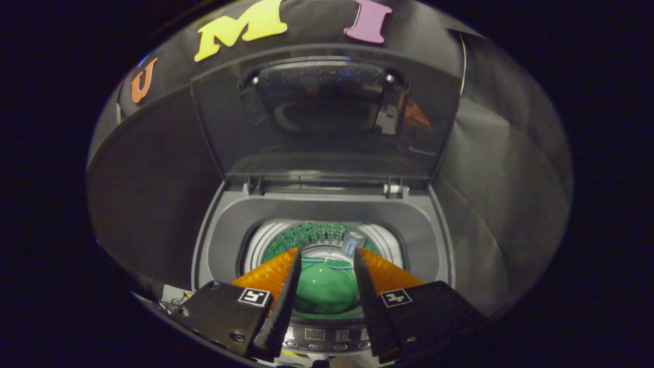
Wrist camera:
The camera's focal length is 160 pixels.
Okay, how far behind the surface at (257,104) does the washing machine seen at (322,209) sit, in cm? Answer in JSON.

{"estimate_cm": 7.1}

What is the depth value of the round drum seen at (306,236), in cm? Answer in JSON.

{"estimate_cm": 25.9}

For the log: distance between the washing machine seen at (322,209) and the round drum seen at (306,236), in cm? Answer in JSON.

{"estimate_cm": 6.4}

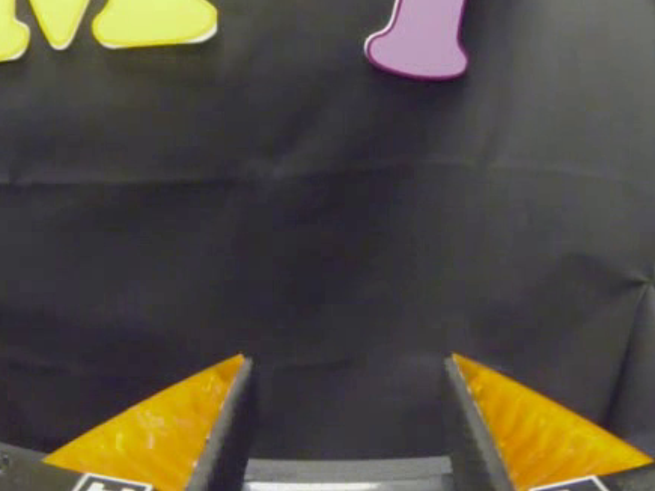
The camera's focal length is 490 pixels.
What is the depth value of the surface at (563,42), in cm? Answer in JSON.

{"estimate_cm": 51.1}

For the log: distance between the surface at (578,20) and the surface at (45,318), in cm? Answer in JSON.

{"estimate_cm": 85.8}

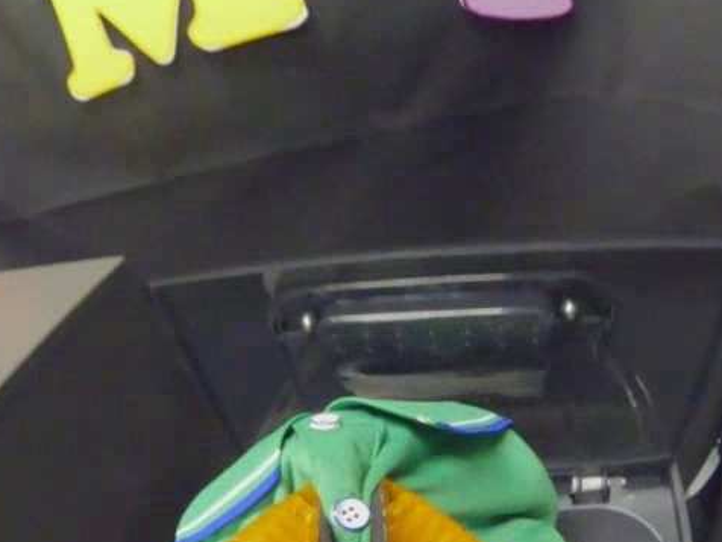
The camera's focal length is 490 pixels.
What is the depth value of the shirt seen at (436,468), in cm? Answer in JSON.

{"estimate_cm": 13.9}

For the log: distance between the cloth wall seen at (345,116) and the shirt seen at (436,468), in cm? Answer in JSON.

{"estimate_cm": 54.2}

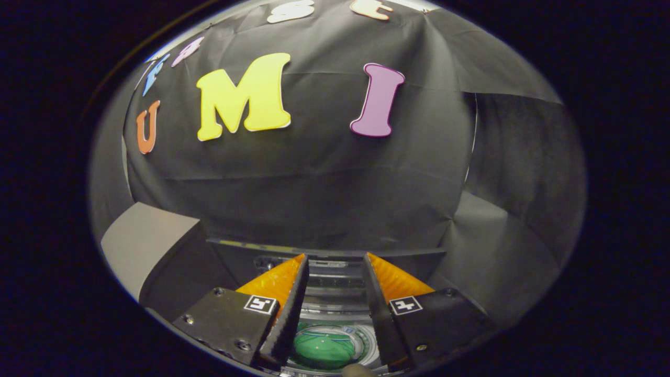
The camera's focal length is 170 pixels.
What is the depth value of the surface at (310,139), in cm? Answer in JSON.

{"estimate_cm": 49.1}

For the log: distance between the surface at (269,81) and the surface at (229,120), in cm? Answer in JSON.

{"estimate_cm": 18.9}

